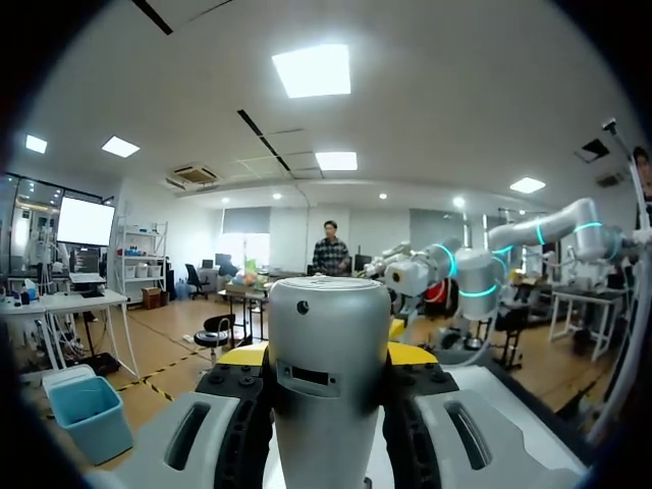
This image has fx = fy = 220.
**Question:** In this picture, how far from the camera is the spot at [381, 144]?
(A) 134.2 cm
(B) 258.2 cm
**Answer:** (B)

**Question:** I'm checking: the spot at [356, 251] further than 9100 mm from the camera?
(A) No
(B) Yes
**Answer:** (A)

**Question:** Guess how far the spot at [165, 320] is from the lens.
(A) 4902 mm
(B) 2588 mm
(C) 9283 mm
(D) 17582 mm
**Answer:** (B)

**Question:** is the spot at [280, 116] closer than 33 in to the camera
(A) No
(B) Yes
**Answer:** (A)

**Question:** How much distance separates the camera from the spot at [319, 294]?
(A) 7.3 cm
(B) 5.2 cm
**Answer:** (A)

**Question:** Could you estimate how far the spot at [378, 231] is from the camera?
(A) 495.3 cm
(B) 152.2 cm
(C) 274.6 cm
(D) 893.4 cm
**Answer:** (A)

